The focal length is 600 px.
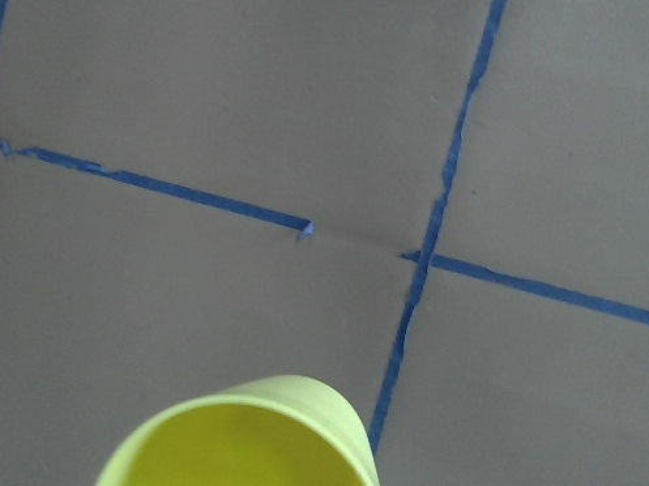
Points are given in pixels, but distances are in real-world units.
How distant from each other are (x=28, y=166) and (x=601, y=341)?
18.56 inches

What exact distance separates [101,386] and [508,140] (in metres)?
0.38

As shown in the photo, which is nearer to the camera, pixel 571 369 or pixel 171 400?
pixel 571 369

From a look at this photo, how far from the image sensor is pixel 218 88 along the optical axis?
475mm

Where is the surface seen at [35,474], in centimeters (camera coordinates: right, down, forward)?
(-24.0, 19.3, 51.0)

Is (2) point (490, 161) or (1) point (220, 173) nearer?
(2) point (490, 161)

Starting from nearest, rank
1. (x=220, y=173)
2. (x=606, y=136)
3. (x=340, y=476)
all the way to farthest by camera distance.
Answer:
1. (x=340, y=476)
2. (x=606, y=136)
3. (x=220, y=173)

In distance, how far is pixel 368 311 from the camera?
1.520ft

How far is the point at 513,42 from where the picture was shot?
0.44 meters

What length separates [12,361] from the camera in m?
0.51

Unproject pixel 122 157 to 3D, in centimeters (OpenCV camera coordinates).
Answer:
(-16.5, -7.0, 49.0)

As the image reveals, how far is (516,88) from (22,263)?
420 mm

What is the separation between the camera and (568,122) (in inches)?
17.18

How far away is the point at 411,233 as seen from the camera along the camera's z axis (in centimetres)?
45.6

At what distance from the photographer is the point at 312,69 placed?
0.46 metres

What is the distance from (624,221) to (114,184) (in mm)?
393

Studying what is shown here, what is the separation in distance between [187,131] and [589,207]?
0.31 m

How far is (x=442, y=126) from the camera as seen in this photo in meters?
0.45

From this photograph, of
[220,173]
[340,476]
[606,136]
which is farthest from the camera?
[220,173]

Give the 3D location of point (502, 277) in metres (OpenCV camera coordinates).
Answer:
(0.131, 0.025, 0.448)

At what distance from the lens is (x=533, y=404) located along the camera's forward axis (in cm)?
44.7

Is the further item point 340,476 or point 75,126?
point 75,126

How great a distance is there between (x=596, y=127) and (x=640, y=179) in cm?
4.9
